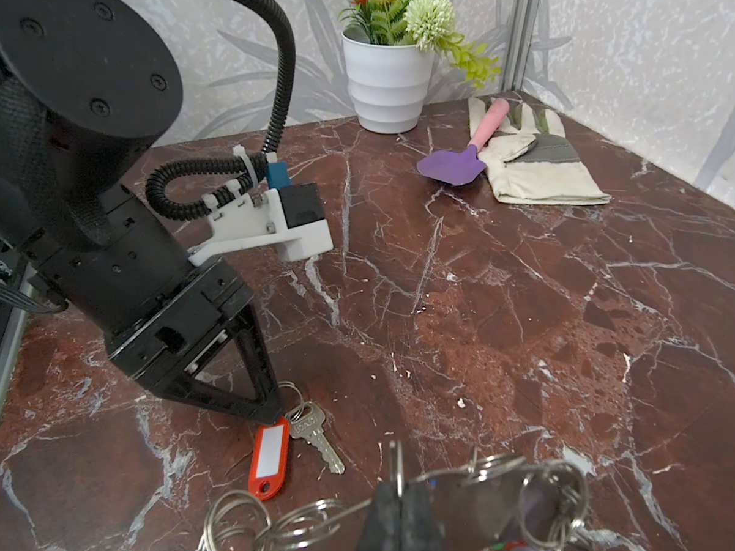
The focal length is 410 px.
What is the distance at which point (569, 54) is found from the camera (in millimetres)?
662

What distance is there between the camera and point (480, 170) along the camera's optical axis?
48.7 centimetres

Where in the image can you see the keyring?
[477,508]

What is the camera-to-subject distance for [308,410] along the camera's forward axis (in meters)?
0.29

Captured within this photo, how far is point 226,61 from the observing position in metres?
0.62

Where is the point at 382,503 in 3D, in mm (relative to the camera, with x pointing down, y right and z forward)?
(42, 3, 83)

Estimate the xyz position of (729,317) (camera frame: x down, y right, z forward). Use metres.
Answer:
(0.034, 0.311, 0.336)

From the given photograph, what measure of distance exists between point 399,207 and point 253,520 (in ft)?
1.04

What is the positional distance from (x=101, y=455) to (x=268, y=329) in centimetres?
12.7

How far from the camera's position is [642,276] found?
1.230 ft

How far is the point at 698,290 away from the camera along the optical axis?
35.9 centimetres

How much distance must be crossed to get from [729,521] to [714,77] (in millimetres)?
486

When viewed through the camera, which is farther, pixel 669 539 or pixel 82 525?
pixel 82 525

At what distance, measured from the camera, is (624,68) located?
1.893 feet

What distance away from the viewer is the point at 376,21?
1.710ft

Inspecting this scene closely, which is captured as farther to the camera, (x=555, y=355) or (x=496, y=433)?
(x=555, y=355)

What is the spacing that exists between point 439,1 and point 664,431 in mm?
468

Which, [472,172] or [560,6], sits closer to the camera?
[472,172]
